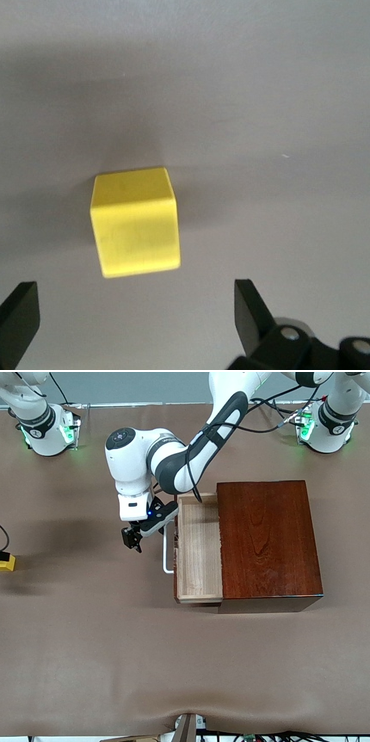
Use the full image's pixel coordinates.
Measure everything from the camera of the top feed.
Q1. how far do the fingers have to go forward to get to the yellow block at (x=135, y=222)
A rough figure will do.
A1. 3 centimetres forward.

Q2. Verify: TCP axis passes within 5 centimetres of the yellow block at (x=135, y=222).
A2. yes

